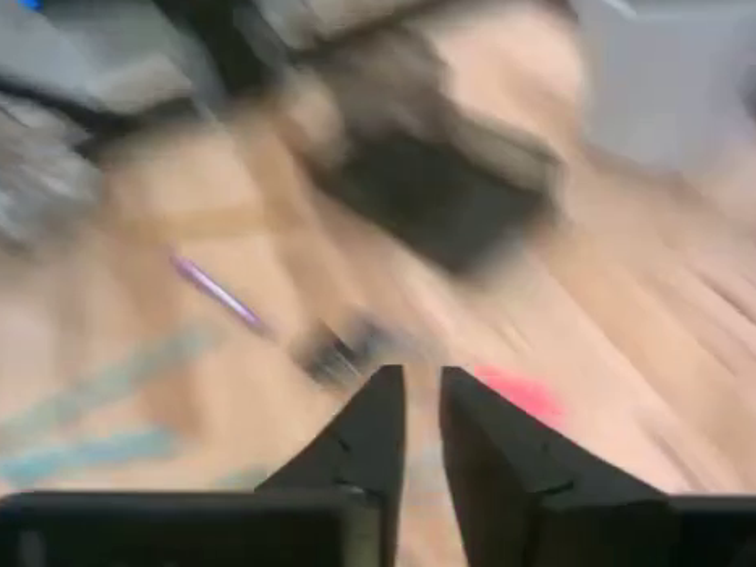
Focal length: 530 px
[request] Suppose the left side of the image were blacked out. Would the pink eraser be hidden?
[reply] no
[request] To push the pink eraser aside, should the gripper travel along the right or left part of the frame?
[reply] right
